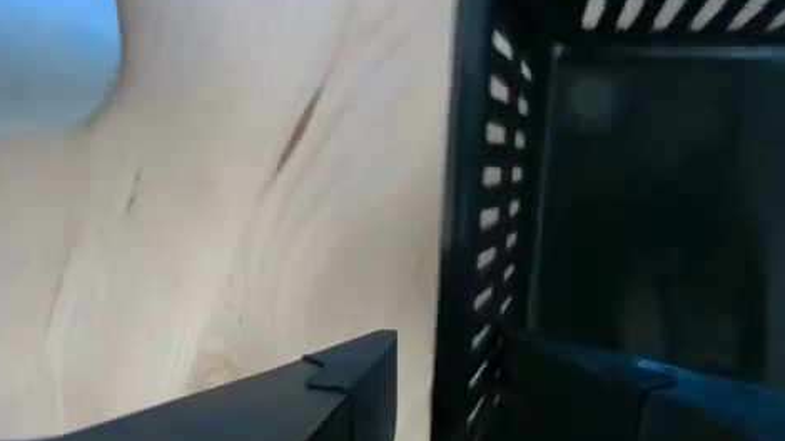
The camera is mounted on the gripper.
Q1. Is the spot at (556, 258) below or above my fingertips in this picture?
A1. above

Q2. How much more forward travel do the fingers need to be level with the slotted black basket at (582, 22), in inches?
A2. 1.1 inches

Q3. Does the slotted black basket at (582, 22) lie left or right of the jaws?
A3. right

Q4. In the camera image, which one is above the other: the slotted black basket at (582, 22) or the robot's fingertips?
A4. the slotted black basket at (582, 22)

